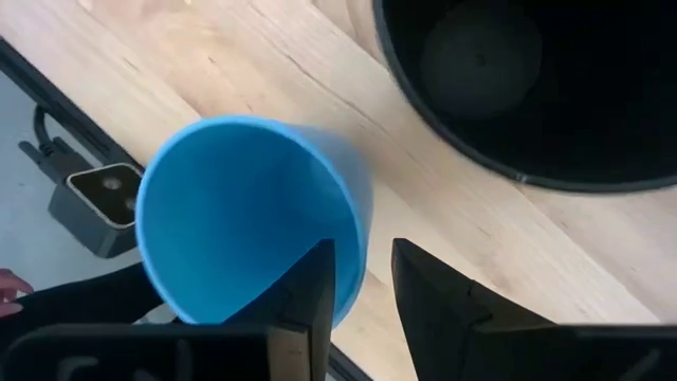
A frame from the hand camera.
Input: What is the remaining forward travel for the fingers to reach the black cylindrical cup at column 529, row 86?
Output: approximately 8 cm
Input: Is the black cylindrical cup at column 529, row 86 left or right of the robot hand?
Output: right
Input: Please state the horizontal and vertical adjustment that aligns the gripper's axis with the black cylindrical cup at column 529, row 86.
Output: 8 cm to the right; 5 cm up
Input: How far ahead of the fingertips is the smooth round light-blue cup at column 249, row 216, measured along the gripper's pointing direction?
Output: approximately 5 cm
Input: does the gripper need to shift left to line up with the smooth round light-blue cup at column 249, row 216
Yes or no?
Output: yes
